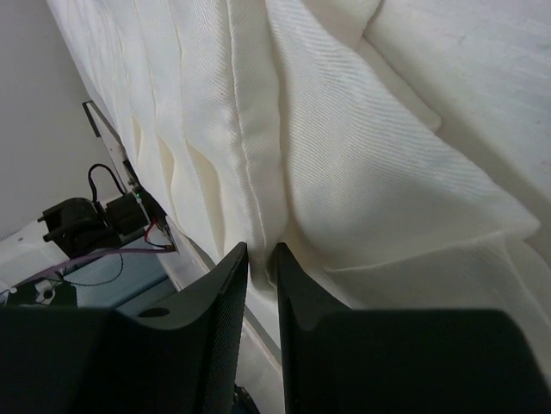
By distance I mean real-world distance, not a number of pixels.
| the spot at 424,33 to the spot at 418,247 dist | 5.2 cm |
| the spot at 66,103 depth | 70.4 cm |
| the spot at 267,161 z distance from camera | 11.8 cm |
| true distance the spot at 327,141 to the spot at 267,161 | 2.5 cm |
| more distant: the spot at 424,33 or the spot at 327,141 | the spot at 327,141 |
| the spot at 468,186 depth estimate | 7.0 cm |
| the spot at 428,238 camera distance | 8.8 cm |
| depth at the spot at 418,247 | 9.2 cm |
